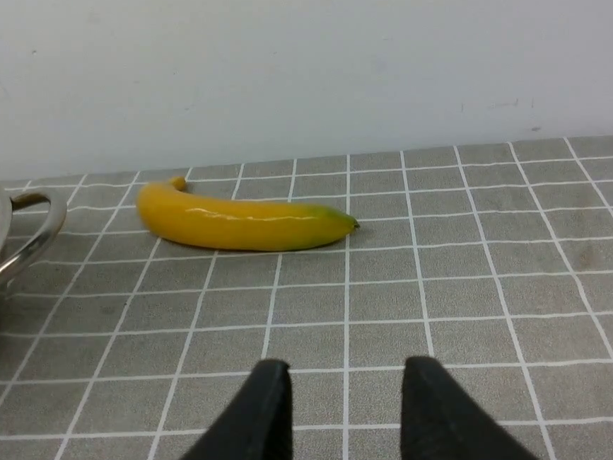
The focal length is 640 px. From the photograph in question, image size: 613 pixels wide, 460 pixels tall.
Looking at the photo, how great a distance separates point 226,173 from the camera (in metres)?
0.547

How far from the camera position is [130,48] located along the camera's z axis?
1.705ft

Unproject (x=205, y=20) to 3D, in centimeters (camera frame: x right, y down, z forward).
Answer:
(-7.8, -16.2, 50.5)

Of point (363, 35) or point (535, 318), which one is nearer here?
point (535, 318)

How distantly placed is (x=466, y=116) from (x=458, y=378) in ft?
0.930

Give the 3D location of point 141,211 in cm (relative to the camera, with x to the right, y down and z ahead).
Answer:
(-12.0, -1.3, 47.0)

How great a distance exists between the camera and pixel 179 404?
0.326m

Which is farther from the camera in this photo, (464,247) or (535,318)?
(464,247)

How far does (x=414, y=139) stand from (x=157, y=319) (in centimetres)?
28.1

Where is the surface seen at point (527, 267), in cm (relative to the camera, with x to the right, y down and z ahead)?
(13.7, 2.3, 39.5)

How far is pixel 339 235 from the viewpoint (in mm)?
431

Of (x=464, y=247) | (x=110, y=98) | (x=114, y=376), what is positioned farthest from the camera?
(x=110, y=98)

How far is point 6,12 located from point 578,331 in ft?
1.541

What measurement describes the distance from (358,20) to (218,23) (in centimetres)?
10.9

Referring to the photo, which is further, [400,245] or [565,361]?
[400,245]

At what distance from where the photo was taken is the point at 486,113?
0.538 meters

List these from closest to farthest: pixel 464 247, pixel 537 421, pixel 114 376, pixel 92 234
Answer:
pixel 537 421 < pixel 114 376 < pixel 464 247 < pixel 92 234

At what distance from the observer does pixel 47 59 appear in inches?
20.80

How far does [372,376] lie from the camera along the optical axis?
32.9 centimetres

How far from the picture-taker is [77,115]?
55.5 cm

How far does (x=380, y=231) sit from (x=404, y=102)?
0.143m

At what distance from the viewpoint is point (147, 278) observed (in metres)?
0.424

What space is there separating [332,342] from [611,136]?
0.334 meters
